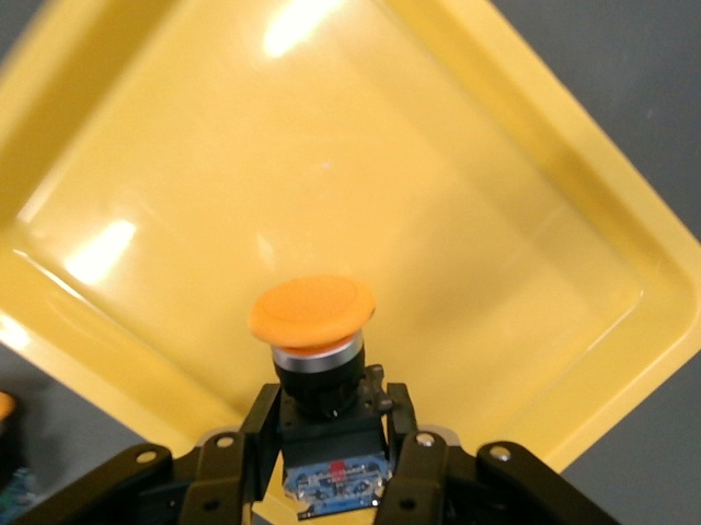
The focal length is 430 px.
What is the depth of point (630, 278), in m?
0.241
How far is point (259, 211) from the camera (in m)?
0.223
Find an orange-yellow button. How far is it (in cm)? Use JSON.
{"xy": [308, 312], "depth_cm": 13.6}
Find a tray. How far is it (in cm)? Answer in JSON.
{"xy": [203, 153], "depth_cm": 21.4}
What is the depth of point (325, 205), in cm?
22.3
